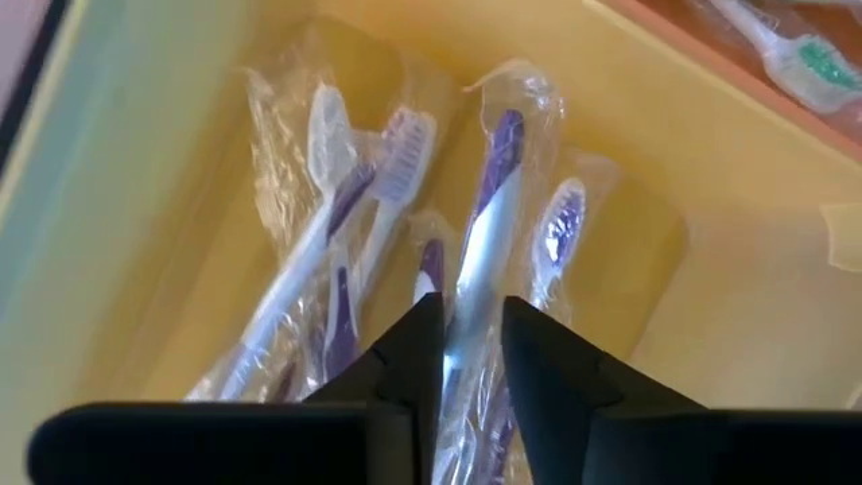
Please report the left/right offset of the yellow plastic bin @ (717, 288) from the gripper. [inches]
That's 3.9 in to the right.
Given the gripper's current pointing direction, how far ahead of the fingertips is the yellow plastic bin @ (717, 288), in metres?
Something like 0.056 m.
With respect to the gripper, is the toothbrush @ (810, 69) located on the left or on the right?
Right!
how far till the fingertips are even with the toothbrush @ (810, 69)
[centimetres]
5.7 cm in the pointing direction.
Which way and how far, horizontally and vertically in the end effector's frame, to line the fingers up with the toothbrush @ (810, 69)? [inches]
It's 4.5 in to the right and 2.4 in up in the gripper's frame.
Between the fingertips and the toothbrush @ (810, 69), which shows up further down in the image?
In the image, the fingertips appear further down.
